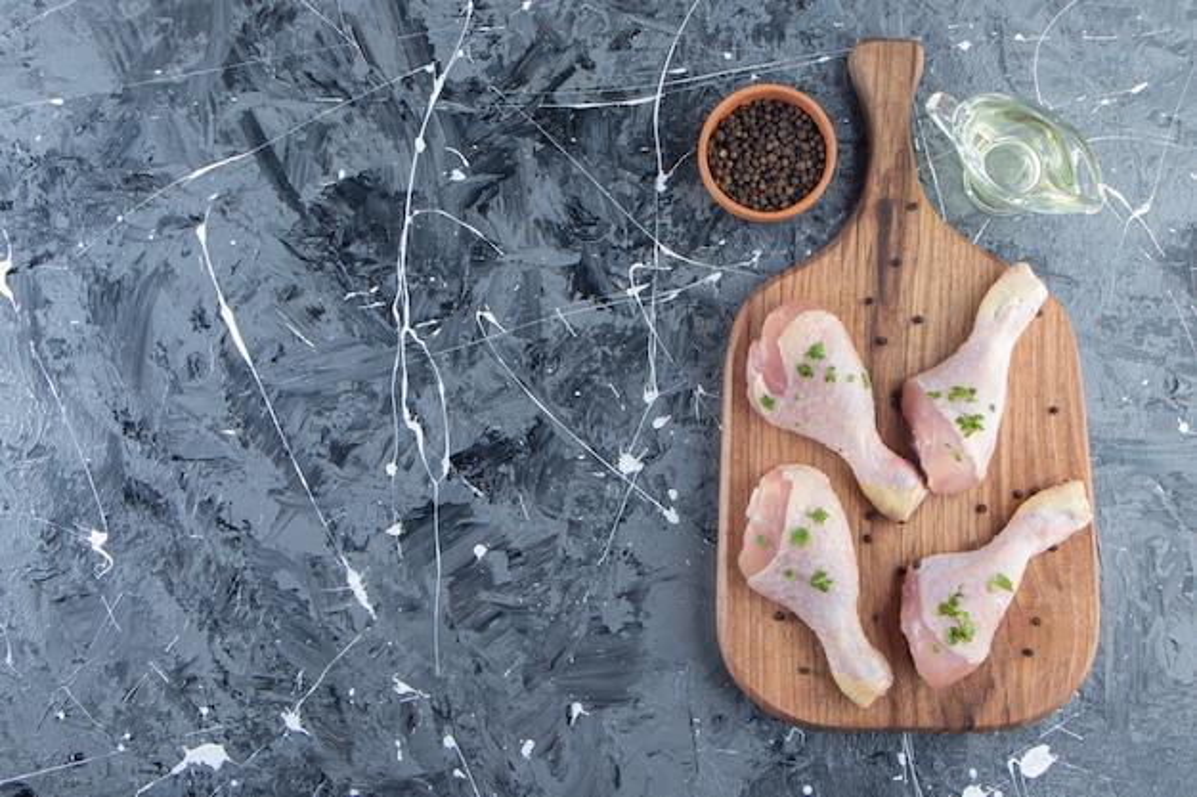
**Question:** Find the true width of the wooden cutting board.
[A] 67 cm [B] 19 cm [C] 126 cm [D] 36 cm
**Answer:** [B]

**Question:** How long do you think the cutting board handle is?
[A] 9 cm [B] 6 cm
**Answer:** [A]

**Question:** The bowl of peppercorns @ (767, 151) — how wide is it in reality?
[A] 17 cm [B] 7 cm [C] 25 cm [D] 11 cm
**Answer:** [B]

